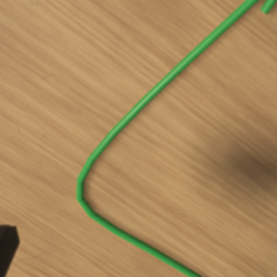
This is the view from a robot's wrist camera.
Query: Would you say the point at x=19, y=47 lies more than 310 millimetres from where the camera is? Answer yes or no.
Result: no
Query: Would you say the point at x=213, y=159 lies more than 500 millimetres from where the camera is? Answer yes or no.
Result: no
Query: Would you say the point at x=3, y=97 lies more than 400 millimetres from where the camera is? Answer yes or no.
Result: no
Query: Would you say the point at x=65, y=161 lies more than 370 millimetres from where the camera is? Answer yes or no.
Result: no
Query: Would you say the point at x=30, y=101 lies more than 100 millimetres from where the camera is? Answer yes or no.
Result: yes
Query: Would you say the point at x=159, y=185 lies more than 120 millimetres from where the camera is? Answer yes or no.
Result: yes
